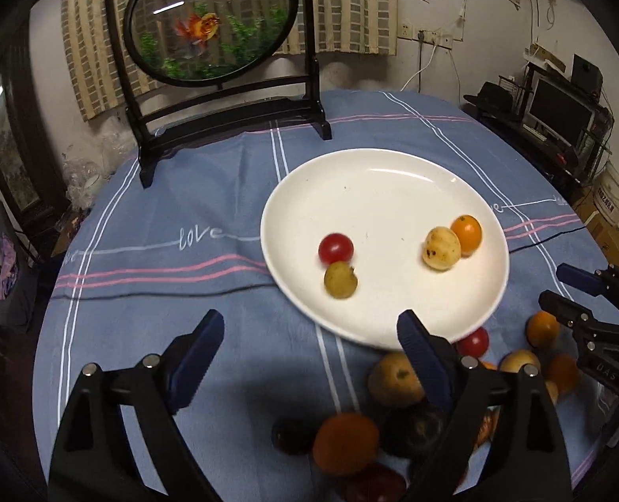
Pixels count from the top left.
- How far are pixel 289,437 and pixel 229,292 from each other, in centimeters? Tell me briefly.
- The segment joining pixel 289,437 and pixel 229,292 has a length of 13.7 cm.
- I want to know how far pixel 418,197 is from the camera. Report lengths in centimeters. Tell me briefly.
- Pixel 418,197 is at a depth of 27.4 cm.
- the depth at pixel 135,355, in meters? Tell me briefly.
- From where the picture was taken, pixel 135,355 is about 0.171 m away.
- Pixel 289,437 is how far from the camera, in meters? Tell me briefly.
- The camera sees pixel 289,437 at a depth of 0.122 m.
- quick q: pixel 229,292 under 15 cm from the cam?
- no
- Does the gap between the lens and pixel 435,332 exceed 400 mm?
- no
